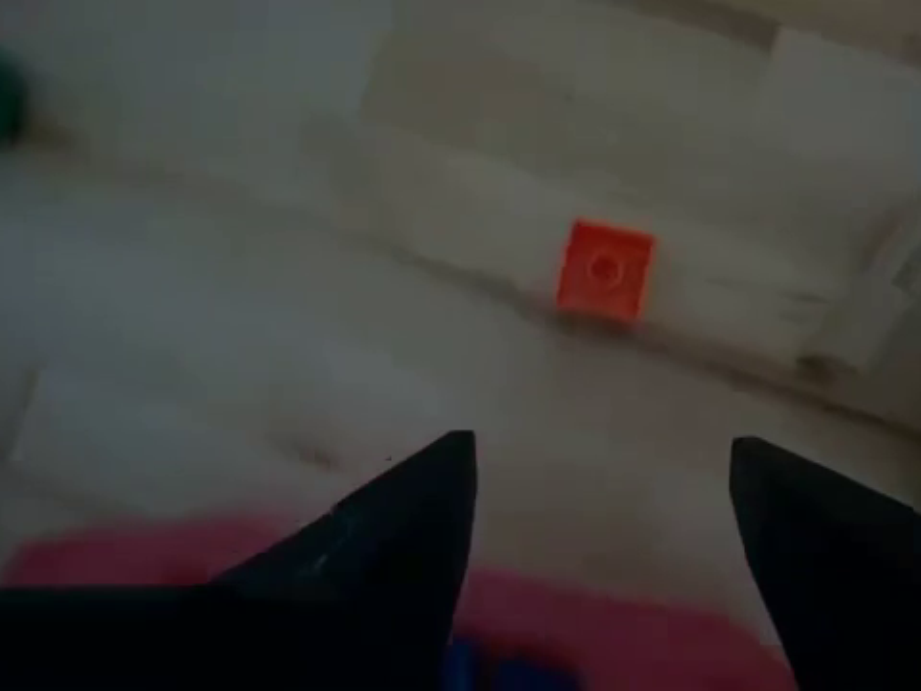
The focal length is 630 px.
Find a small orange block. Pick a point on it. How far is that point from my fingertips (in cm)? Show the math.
Where the fingertips would meet: pixel (611, 455), depth ≈ 10.9 cm
Small orange block: pixel (601, 267), depth ≈ 22.8 cm
Ahead = object depth - fingertip depth = 22.8 - 10.9 = 11.9 cm
Right of the fingertips ≈ 0.8 cm
Down from the fingertips ≈ -4.8 cm
Straight-line distance = √(ahead² + right² + down²) = √(11.9² + 0.8² + (-4.8)²) = 12.9 cm
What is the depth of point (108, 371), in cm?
25.2
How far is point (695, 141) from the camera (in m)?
0.249
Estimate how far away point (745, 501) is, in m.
0.098
